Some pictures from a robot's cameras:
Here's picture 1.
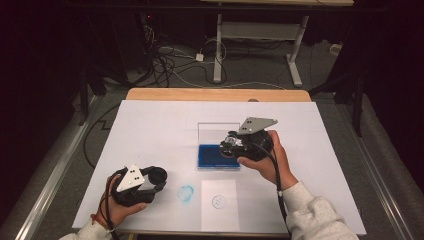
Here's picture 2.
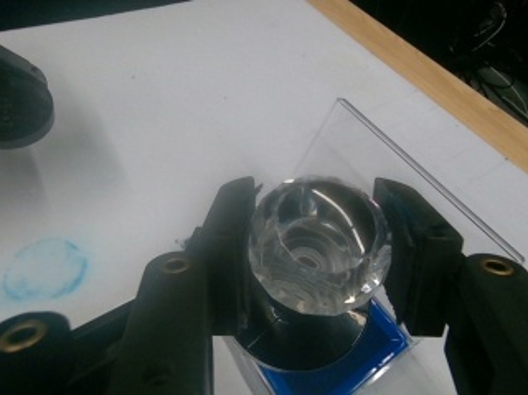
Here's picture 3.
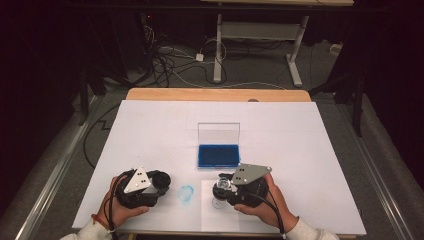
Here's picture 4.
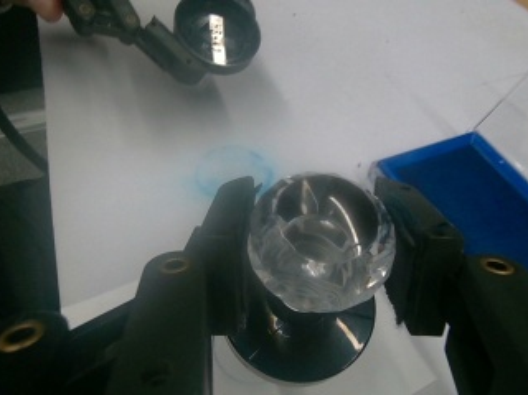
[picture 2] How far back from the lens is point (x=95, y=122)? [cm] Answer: 32.3 centimetres
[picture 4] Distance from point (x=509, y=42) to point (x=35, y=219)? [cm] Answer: 45.2 centimetres
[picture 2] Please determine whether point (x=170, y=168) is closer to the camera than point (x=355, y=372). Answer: Nope
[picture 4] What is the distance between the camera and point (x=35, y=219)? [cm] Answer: 26.3 centimetres
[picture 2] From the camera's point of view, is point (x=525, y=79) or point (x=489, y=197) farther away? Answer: Point (x=525, y=79)
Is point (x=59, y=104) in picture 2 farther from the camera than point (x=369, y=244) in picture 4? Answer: Yep
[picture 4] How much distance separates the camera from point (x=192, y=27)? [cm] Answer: 22.3 centimetres
